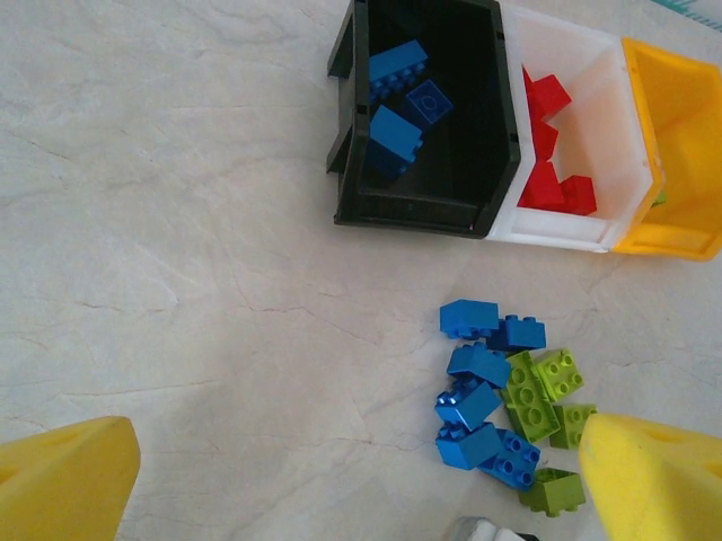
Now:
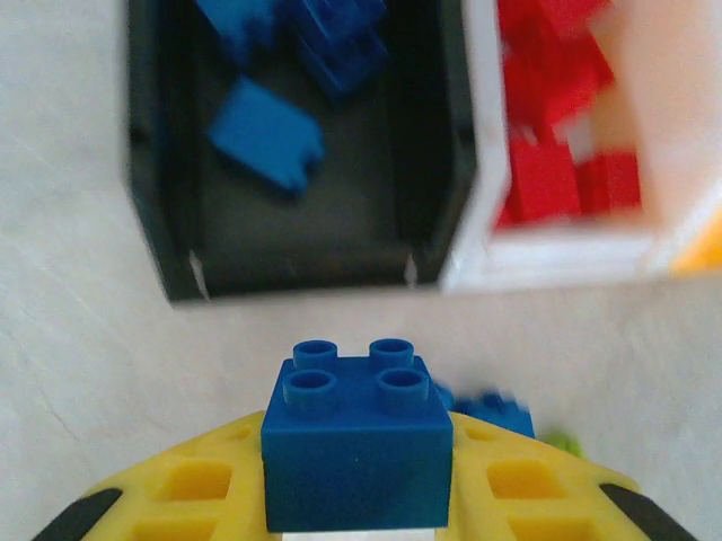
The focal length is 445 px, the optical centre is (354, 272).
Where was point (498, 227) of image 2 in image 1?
[519, 205]
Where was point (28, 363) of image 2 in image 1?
[227, 257]
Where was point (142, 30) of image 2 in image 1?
[365, 65]
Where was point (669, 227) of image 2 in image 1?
[614, 217]
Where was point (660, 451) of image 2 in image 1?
[618, 377]
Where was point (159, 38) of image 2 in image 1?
[368, 71]
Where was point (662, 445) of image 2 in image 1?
[620, 373]
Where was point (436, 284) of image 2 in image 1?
[487, 232]
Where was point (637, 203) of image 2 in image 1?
[594, 208]
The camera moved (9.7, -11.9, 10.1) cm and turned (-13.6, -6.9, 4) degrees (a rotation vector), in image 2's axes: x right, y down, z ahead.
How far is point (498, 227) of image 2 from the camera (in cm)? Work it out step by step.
Same point in image 1: (519, 205)
Lens distortion: small
Corrected for the turn = (519, 205) rotated by (13.6, 6.9, -4) degrees = (589, 68)
Disparity in y = 68 - 227 = -159 px
Pixels from centre = 68 - 272 = -204 px
Depth = (focal length * move down - pixels from centre * move ahead) / disparity = (445 * (-11.9) - (-204) * 10.1) / (-159) = (-5295.5 - (-2060.4)) / (-159) = -3235.1 / (-159) = 20.3 cm
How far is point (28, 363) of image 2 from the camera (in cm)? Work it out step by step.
Same point in image 1: (227, 257)
Lens distortion: small
Corrected for the turn = (227, 257) rotated by (13.6, 6.9, -4) degrees = (276, 157)
Disparity in x = 276 - 28 = 248 px
Pixels from centre = 276 - 354 = -78 px
Depth = (focal length * move right - pixels from centre * move ahead) / disparity = (445 * 9.7 - (-78) * 10.1) / 248 = (4316.5 - (-787.8)) / 248 = 5104.3 / 248 = 20.6 cm
